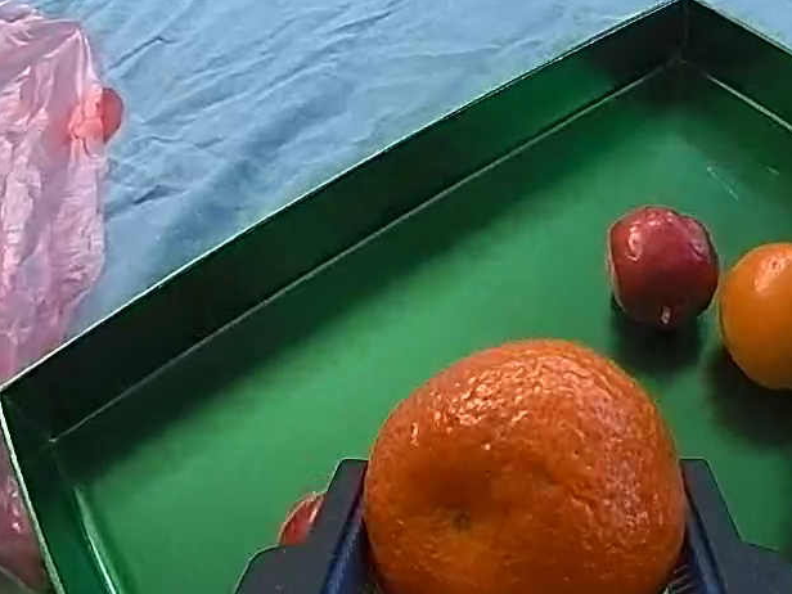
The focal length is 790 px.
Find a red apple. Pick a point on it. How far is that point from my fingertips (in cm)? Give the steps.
Where the fingertips would meet: pixel (513, 486), depth: about 13.1 cm
Red apple: pixel (657, 255), depth: about 22.2 cm
Ahead = object depth - fingertip depth = 22.2 - 13.1 = 9.1 cm
Right of the fingertips: about 4.1 cm
Down from the fingertips: about -4.2 cm
Distance = sqrt(ahead^2 + right^2 + down^2) = sqrt(9.1^2 + 4.1^2 + (-4.2)^2) = 10.8 cm
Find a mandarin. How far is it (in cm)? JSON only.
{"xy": [522, 493], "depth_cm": 8.9}
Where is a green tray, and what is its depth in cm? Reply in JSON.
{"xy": [165, 441], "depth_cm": 22.5}
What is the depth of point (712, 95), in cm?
30.8
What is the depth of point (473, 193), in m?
0.281
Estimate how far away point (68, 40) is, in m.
0.380
